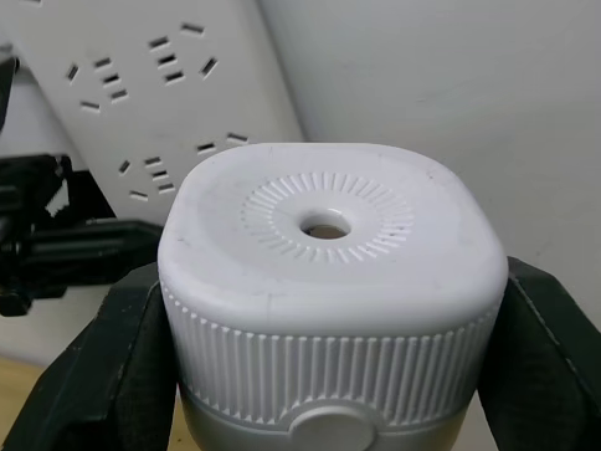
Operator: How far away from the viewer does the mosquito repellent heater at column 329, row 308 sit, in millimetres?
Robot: Its depth is about 65 mm.
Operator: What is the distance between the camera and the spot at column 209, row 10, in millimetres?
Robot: About 176 mm from the camera.
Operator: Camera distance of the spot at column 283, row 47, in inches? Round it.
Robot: Approximately 9 in.
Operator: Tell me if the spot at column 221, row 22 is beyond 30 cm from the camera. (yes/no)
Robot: No
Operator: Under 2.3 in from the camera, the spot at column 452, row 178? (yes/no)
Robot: No
